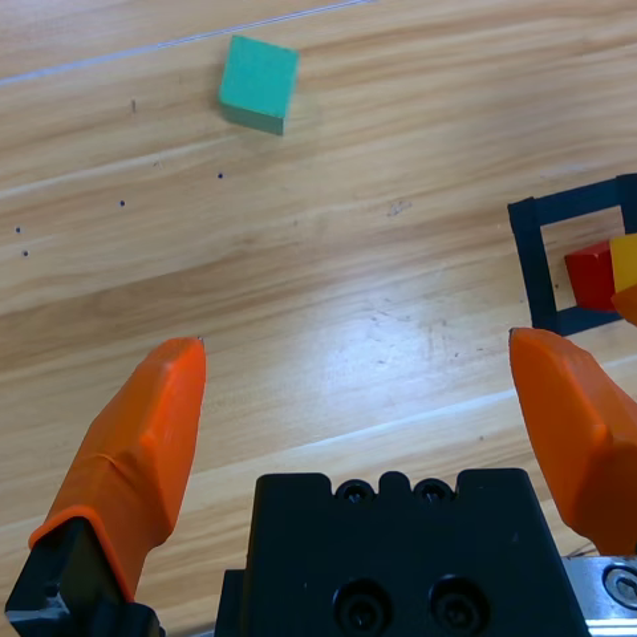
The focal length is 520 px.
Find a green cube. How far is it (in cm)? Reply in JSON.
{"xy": [258, 82], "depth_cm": 30.5}
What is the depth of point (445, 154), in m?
0.36
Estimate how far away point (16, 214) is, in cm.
33.9
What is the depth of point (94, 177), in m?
0.34
